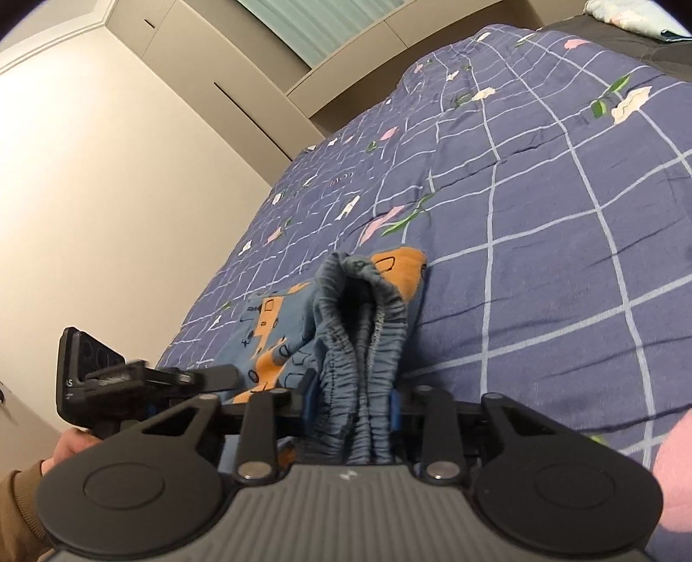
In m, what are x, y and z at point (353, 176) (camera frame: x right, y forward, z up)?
(0.009, 0.513, 0.210)

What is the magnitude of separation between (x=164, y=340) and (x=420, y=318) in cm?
147.0

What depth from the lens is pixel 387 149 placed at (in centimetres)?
48.0

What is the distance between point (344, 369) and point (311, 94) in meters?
1.816

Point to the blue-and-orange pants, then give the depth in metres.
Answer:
[363,311], 0.129 metres

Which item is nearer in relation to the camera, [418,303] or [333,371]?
[333,371]

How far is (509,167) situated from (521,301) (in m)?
0.134

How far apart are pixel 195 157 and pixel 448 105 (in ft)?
5.652

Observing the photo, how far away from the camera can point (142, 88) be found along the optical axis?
53.53 inches

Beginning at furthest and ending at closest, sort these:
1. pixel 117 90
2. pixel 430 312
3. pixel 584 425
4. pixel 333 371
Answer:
1. pixel 117 90
2. pixel 430 312
3. pixel 333 371
4. pixel 584 425

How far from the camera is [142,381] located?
0.178 m

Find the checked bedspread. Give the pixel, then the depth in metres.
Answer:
[562,207], 0.144 metres

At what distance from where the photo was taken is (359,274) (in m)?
0.123

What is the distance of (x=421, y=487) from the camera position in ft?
0.168

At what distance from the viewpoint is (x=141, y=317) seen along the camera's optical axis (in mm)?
1254

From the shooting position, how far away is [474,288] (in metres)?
0.149

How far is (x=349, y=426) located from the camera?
110 millimetres

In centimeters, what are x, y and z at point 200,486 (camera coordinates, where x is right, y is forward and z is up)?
(-2.7, 4.7, -3.4)

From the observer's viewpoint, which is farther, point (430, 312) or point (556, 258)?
point (430, 312)
